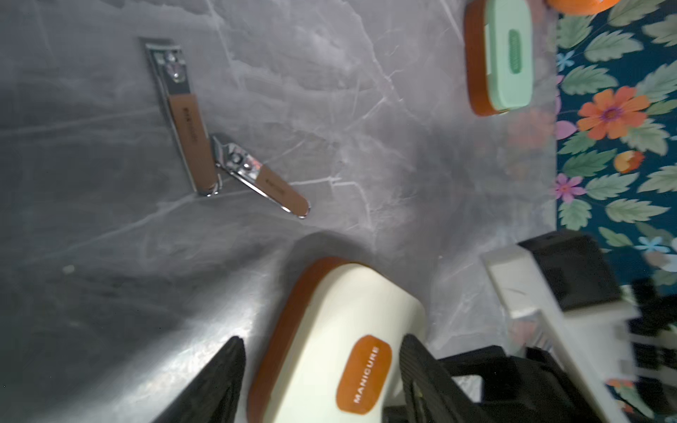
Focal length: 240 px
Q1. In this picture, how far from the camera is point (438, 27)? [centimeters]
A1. 21.6 centimeters.

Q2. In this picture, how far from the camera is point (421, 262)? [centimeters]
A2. 21.4 centimeters.

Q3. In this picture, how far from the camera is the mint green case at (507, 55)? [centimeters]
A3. 24.4 centimeters.

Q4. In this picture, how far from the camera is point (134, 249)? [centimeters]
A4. 9.6 centimeters.

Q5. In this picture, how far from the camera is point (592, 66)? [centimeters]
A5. 46.1 centimeters.

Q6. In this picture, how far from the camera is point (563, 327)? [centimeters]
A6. 10.9 centimeters.

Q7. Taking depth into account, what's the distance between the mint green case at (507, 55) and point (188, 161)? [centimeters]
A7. 31.4 centimeters.

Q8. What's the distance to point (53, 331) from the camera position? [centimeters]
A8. 8.3 centimeters.

